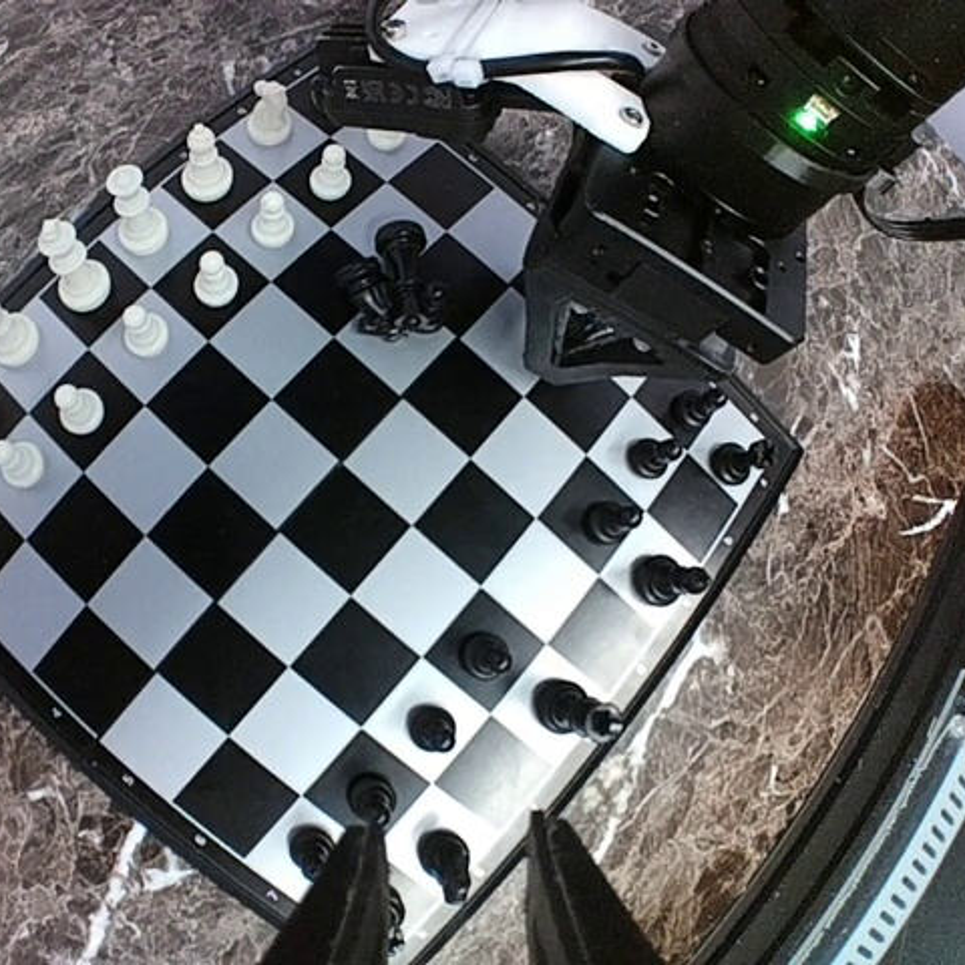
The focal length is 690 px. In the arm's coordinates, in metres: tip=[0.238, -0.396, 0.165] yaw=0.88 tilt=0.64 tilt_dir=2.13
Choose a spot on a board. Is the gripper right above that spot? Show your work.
Board: at (242, 573)
Where the gripper would land: (362, 721)
Offset right in the picture ≈ -0.039 m
Offset up in the picture ≈ 0.049 m
Picture right, in the arm's axes = (cos(yaw), sin(yaw)) = (cos(0.88), sin(0.88)) = (0.637, 0.771)
Picture up, in the arm's axes = (-sin(yaw), cos(yaw)) = (-0.771, 0.637)
Move = offset right × picture right + offset up × picture up = -0.039 × (0.637, 0.771) + 0.049 × (-0.771, 0.637) = (-0.063, 0.001) m
Target = tip + move = (0.238, -0.396) + (-0.063, 0.001) = (0.175, -0.395) m
Length of the move = √((-0.063)² + 0.001²) = 0.063 m
Lined up (within 0.02 m)? 0.063 ≥ 0.02, so no
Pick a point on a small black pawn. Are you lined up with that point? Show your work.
Small black pawn: at (732, 461)
Where the gripper would land: (362, 721)
Offset right in the picture ≈ 0.143 m
Offset up in the picture ≈ 0.091 m
Picture right, in the arm's axes = (cos(yaw), sin(yaw)) = (cos(0.88), sin(0.88)) = (0.637, 0.771)
Picture up, in the arm's axes = (-sin(yaw), cos(yaw)) = (-0.771, 0.637)
Move = offset right × picture right + offset up × picture up = 0.143 × (0.637, 0.771) + 0.091 × (-0.771, 0.637) = (0.021, 0.168) m
Target = tip + move = (0.238, -0.396) + (0.021, 0.168) = (0.259, -0.228) m
Length of the move = √(0.021² + 0.168²) = 0.169 m
Lined up (within 0.02 m)? 0.169 ≥ 0.02, so no
